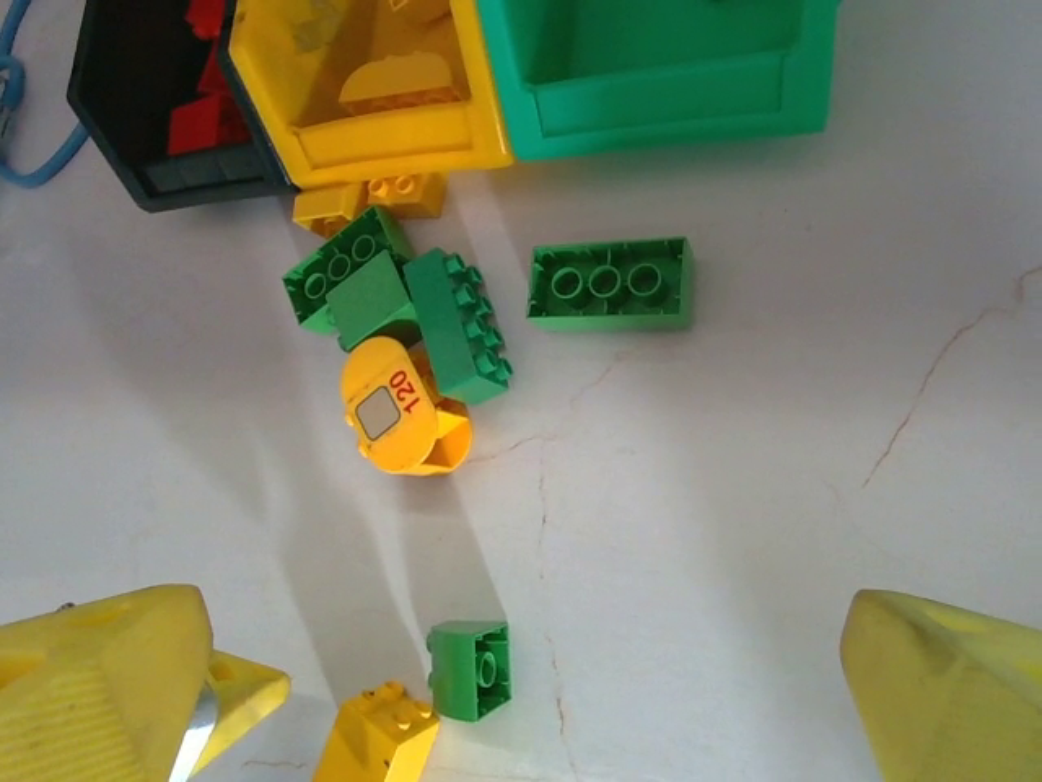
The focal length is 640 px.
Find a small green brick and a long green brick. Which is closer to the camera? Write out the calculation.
Small green brick: pixel (468, 683), depth ≈ 23.9 cm
Long green brick: pixel (453, 310), depth ≈ 26.9 cm
Comparison: 23.9 < 26.9
Closer to the camera: small green brick
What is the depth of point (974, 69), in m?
0.231
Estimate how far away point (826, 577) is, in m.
0.224
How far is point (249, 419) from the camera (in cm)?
34.8
